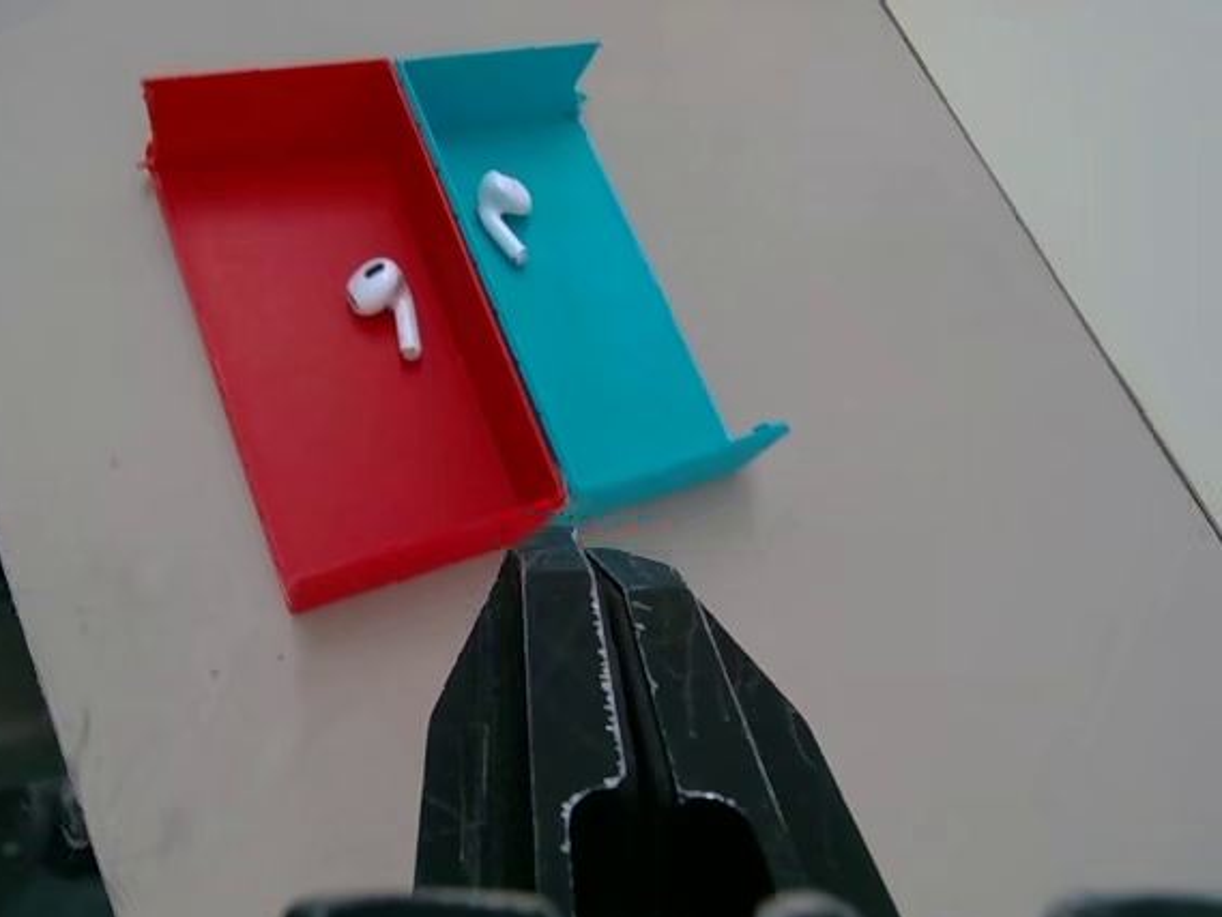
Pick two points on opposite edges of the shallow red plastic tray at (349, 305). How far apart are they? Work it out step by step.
Actual size ≈ 8.0 cm
Opposite edges: (209, 350), (471, 267)
Size in the image = √((471 - 209)² + (350 - 267)²) = 275 px
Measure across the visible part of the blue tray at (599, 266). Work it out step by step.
Actual size ≈ 15.7 cm
Opposite edges: (514, 49), (686, 487)
Size in the image = √((686 - 514)² + (487 - 49)²) = 471 px
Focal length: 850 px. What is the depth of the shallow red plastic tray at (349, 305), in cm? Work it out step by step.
Distance = focal length × actual size / size in the image = 850 × 8.0 / 275 = 24.7 cm
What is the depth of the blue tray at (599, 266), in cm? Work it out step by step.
Distance = focal length × actual size / size in the image = 850 × 15.7 / 471 = 28.3 cm
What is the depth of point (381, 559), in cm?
21.3
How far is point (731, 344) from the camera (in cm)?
29.5
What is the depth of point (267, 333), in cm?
25.2
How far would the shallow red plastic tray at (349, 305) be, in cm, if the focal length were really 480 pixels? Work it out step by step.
Distance = focal length × actual size / size in the image = 480 × 8.0 / 275 = 14.0 cm
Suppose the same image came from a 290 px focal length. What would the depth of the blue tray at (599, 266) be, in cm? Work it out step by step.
Distance = focal length × actual size / size in the image = 290 × 15.7 / 471 = 9.7 cm
